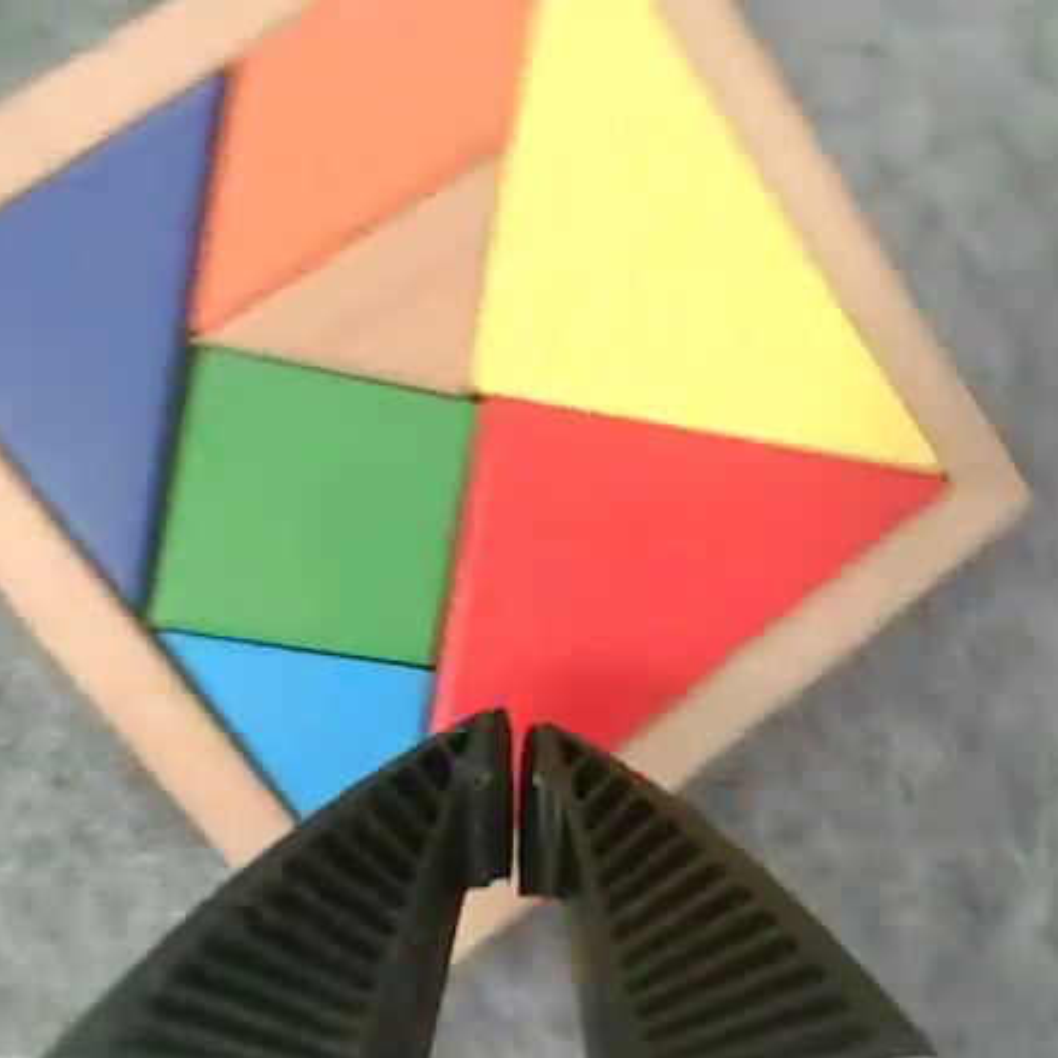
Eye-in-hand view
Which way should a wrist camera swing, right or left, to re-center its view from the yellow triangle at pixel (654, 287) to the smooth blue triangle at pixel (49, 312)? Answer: Left
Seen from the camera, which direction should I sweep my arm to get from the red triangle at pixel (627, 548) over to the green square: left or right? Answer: Left
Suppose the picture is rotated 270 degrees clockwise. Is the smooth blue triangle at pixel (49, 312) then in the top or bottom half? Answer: Bottom
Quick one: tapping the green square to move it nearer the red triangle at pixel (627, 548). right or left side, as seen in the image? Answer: Left
